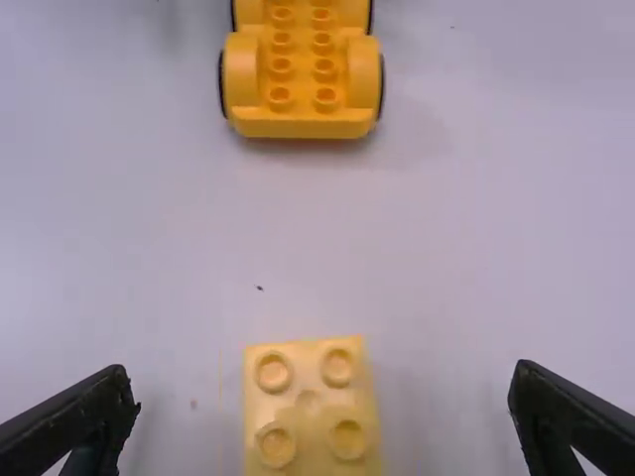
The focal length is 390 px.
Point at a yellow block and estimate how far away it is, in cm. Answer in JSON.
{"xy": [312, 423], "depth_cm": 9.1}
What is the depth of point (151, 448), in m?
0.106
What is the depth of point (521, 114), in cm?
17.1
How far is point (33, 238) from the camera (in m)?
0.134
